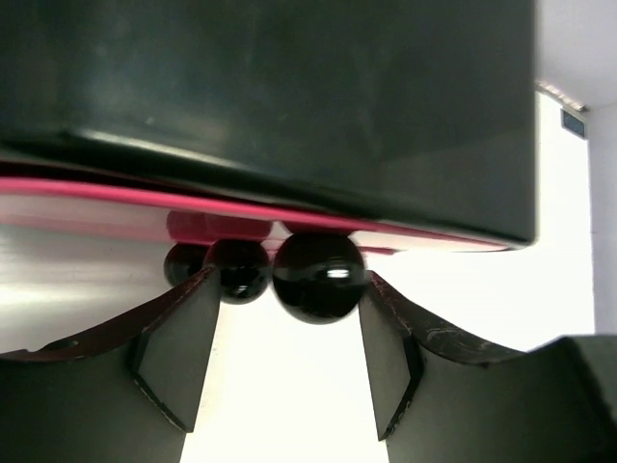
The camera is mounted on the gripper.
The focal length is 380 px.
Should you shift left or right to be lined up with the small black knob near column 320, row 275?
right
